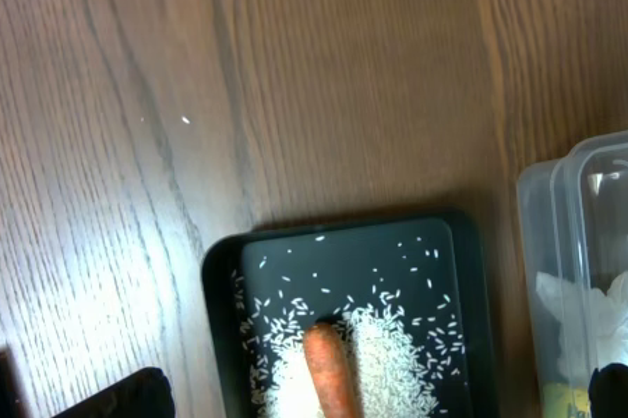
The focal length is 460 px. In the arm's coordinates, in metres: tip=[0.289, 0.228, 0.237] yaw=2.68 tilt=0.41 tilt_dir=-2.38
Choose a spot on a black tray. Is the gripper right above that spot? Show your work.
Black tray: pixel (355, 248)
Going straight down, the gripper lands at: (330, 251)
Error right in the image ≈ 0.019 m
Error up in the image ≈ 0.002 m
Image right, in the arm's axes = (cos(yaw), sin(yaw)) = (cos(2.68), sin(2.68)) = (-0.895, 0.445)
Image up, in the arm's axes = (-sin(yaw), cos(yaw)) = (-0.445, -0.895)
Move = error right · image right + error up · image up = 0.019 · (-0.895, 0.445) + 0.002 · (-0.445, -0.895) = (-0.018, 0.007) m
Goal = tip + move = (0.289, 0.228) + (-0.018, 0.007) = (0.271, 0.235) m
Distance to move = √((-0.018)² + 0.007²) = 0.019 m
Lined up (within 0.02 m)? 0.019 < 0.02, so yes
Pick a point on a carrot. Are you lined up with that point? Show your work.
Carrot: pixel (324, 353)
Going straight down, the gripper lands at: (330, 251)
Error right in the image ≈ -0.005 m
Error up in the image ≈ -0.069 m
Image right, in the arm's axes = (cos(yaw), sin(yaw)) = (cos(2.68), sin(2.68)) = (-0.895, 0.445)
Image up, in the arm's axes = (-sin(yaw), cos(yaw)) = (-0.445, -0.895)
Move = error right · image right + error up · image up = -0.005 · (-0.895, 0.445) + (-0.069) · (-0.445, -0.895) = (0.035, 0.060) m
Goal = tip + move = (0.289, 0.228) + (0.035, 0.060) = (0.324, 0.288) m
Distance to move = √(0.035² + 0.060²) = 0.069 m
Lined up (within 0.02 m)? 0.069 ≥ 0.02, so no
